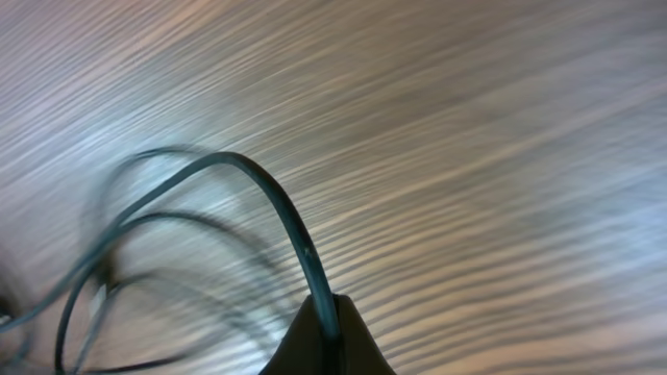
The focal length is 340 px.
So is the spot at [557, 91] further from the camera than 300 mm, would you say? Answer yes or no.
No
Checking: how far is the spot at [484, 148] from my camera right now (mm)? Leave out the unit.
160
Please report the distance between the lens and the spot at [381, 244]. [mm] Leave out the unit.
179
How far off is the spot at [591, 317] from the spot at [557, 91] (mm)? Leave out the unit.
116
